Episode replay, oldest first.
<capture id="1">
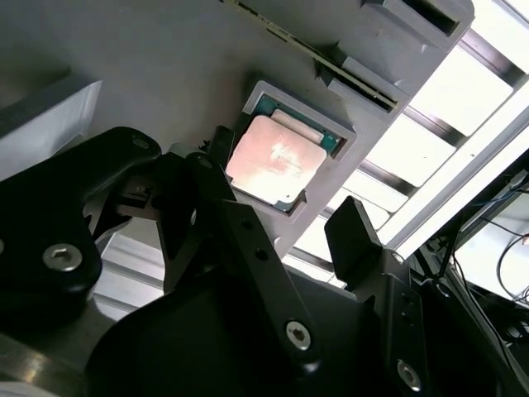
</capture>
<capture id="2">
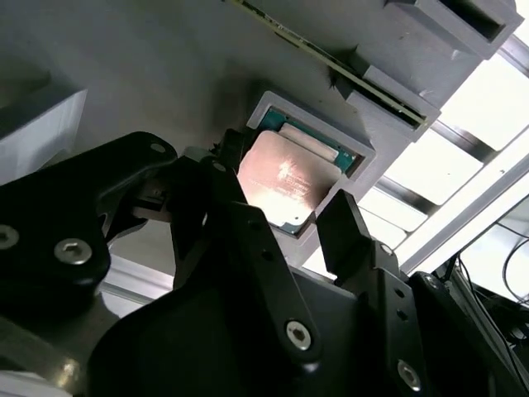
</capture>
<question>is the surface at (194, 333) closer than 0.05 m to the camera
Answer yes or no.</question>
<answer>no</answer>
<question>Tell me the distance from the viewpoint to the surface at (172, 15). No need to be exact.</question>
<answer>approx. 0.13 m</answer>
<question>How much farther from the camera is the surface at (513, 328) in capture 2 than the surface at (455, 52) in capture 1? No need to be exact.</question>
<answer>1.38 m</answer>
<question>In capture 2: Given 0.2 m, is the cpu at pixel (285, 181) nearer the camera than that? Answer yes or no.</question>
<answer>yes</answer>
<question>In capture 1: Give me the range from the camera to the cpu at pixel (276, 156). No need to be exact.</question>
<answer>approx. 0.17 m</answer>
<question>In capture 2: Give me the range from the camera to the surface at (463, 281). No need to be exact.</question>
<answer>approx. 1.02 m</answer>
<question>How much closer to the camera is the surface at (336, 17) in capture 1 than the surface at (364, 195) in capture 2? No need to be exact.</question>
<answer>0.03 m</answer>
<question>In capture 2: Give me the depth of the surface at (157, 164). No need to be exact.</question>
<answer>approx. 0.10 m</answer>
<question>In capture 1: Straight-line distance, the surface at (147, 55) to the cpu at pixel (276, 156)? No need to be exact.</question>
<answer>approx. 0.08 m</answer>
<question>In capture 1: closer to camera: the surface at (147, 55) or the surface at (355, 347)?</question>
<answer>the surface at (355, 347)</answer>
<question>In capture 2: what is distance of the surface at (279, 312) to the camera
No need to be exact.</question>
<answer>approx. 0.06 m</answer>
